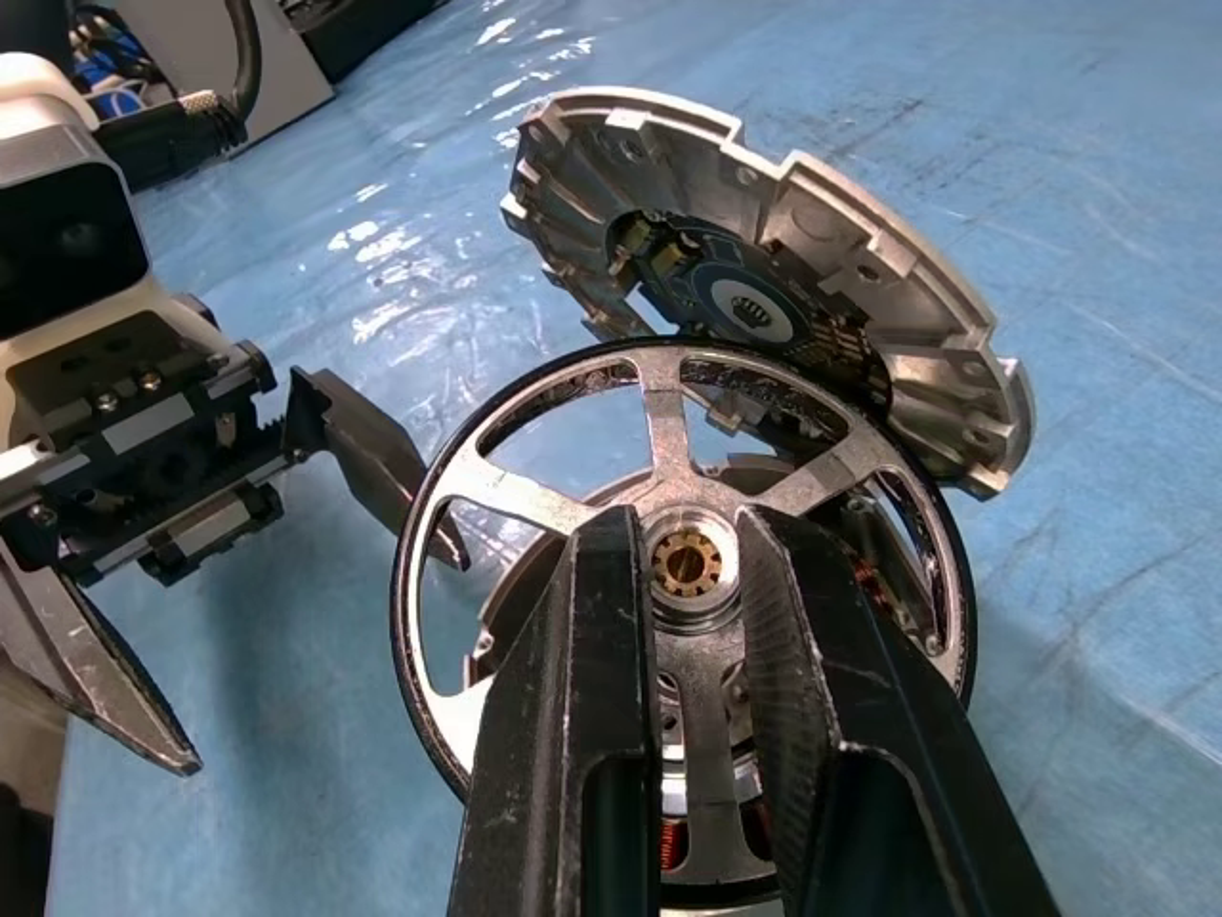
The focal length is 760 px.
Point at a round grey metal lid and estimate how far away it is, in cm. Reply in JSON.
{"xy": [638, 190], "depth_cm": 11.5}
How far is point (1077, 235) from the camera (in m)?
0.233
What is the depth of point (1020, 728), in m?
0.139
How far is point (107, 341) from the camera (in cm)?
18.1
